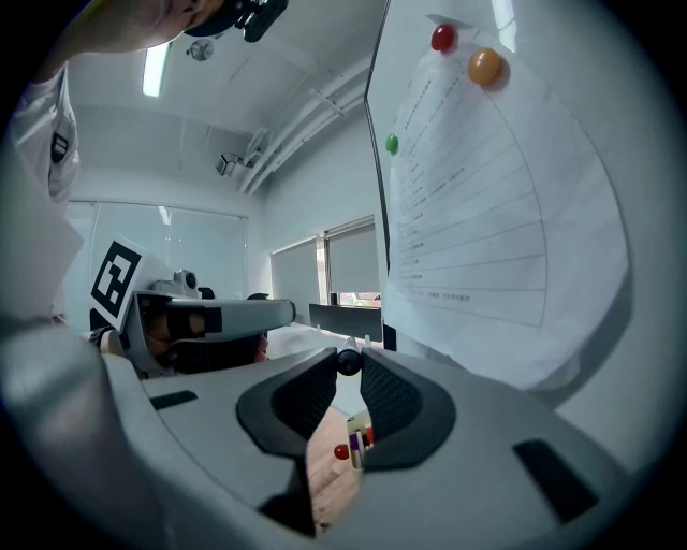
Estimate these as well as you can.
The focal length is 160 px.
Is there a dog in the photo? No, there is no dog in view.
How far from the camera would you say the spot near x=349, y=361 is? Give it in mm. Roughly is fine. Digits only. 98
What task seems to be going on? Possibly handling round magnets and paper on a board
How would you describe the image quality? The image has strong fisheye distortion with dark corners, and the printed text on the paper is too blurry to read clearly.
